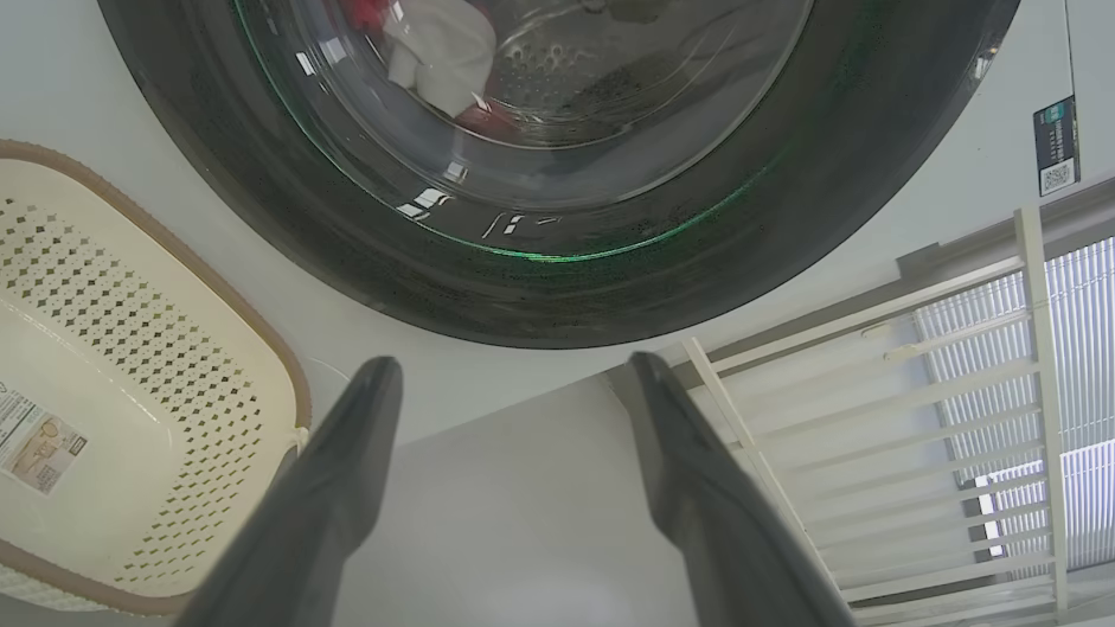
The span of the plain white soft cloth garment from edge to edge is three inches.
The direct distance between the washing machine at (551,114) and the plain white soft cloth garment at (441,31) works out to four inches.
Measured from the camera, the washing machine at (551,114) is seventeen inches away.
